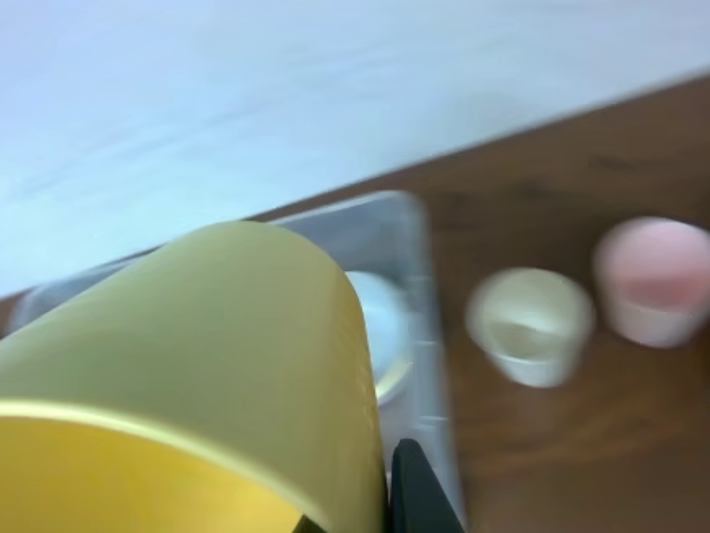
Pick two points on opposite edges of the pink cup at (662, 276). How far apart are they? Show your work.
Actual span ≈ 9.8 cm
Edge pixels: (662, 220), (662, 346)
Apparent span = 346 - 220 = 126 px
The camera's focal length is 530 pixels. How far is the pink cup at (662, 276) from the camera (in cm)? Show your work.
Depth = focal length * actual span / apparent span = 530 * 9.8 / 126 = 41.2 cm
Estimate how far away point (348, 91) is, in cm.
50.6
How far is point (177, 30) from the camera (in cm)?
43.1
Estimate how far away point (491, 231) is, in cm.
52.6
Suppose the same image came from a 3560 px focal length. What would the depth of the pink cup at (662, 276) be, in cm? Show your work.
Depth = focal length * actual span / apparent span = 3560 * 9.8 / 126 = 276.9 cm
